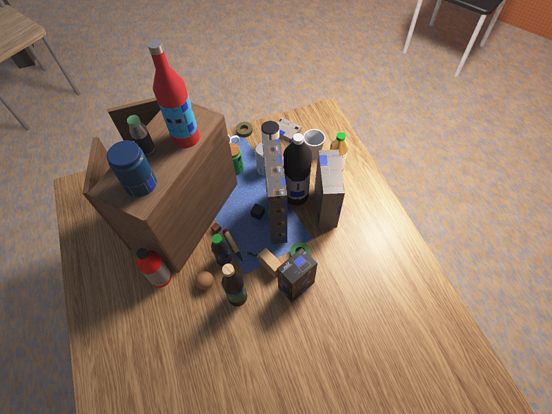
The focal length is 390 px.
1. I'd like the distance from the camera to the box at pixel (328, 188).
1155 mm, roughly.
2. At what distance from the camera does the bottle at pixel (173, 99) appear?
Depth: 922 mm.
3. I'd like the distance from the camera to the surface at (56, 121).
Around 2442 mm.
4. So how far away from us is the surface at (348, 289) in this picture?
1219 mm, roughly.
